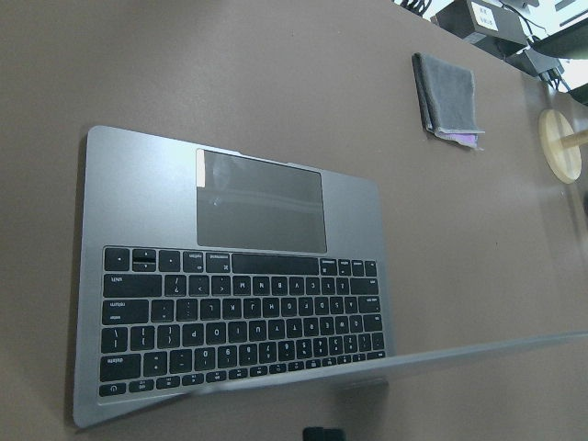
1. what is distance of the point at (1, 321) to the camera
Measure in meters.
About 0.267 m from the camera.
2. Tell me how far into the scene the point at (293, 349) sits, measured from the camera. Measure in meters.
Roughly 0.376 m.
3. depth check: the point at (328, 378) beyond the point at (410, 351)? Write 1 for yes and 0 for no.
0
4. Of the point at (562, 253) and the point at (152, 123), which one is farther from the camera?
I think the point at (562, 253).
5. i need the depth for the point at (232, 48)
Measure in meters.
About 0.423 m from the camera.
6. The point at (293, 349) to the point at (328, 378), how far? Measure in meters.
Approximately 0.211 m.
